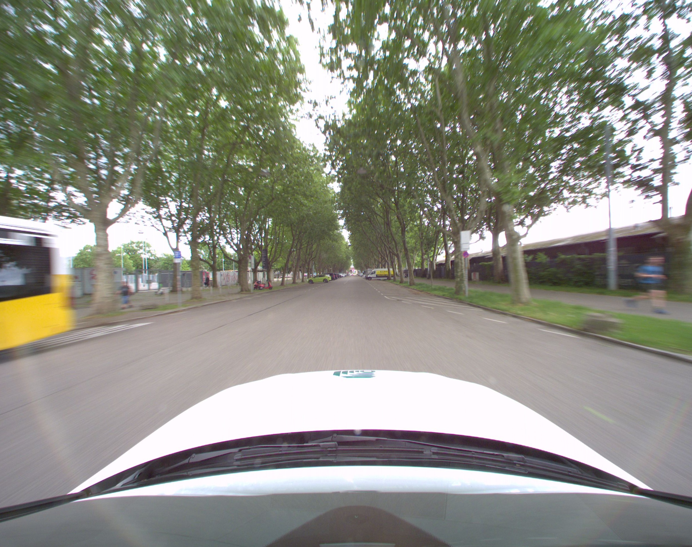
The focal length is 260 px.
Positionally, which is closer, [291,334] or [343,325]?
[291,334]

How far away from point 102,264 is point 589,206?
36793mm

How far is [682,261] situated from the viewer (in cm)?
1114

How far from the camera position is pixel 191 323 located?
914 centimetres

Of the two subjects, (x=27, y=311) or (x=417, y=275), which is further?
(x=417, y=275)

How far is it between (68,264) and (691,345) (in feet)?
45.7

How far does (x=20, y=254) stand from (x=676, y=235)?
2236 cm

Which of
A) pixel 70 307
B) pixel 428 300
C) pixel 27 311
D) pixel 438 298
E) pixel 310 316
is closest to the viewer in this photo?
pixel 27 311

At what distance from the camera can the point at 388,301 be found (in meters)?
14.2

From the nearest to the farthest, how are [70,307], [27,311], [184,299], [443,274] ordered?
1. [27,311]
2. [70,307]
3. [184,299]
4. [443,274]

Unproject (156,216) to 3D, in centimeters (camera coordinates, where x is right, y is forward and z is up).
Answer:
(-1919, 2561, 544)

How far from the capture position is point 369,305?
41.2ft

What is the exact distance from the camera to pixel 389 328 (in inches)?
288

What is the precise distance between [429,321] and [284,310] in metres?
6.47

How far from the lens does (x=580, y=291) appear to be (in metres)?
14.9

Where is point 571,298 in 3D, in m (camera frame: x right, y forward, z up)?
(10.74, 12.60, -1.29)

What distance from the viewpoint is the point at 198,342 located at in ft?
20.8

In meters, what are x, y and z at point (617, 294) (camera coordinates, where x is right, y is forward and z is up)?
(13.22, 12.84, -1.10)

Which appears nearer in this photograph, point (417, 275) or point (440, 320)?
point (440, 320)

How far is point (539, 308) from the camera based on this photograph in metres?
9.57

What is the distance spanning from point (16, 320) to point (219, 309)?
7.77m

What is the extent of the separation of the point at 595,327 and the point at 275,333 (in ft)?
26.6

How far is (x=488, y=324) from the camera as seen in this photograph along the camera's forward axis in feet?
25.7
